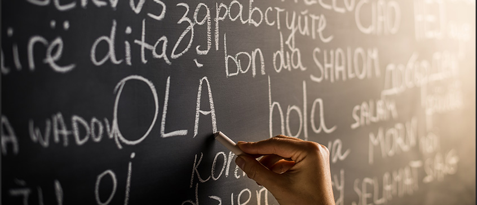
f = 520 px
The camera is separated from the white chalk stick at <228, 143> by 65 cm.
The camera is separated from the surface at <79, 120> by 57 cm.
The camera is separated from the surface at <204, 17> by 65 cm.
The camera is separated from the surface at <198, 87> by 64 cm.
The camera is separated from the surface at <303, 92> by 75 cm.
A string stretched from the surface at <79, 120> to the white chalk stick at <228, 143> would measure 18 cm.
